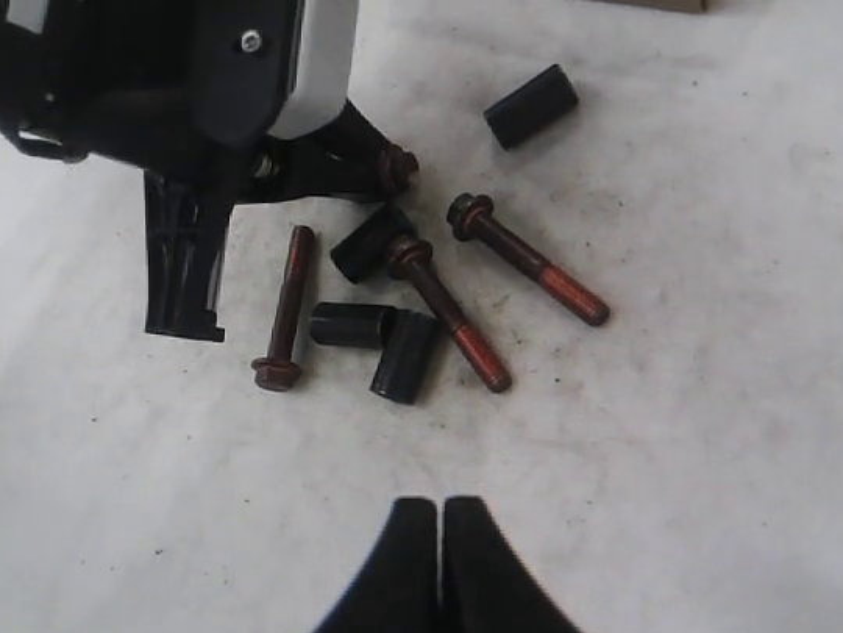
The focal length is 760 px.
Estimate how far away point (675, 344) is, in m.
0.26
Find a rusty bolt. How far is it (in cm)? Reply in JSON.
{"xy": [411, 253], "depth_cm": 29.6}
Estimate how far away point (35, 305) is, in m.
0.40
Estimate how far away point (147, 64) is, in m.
0.21
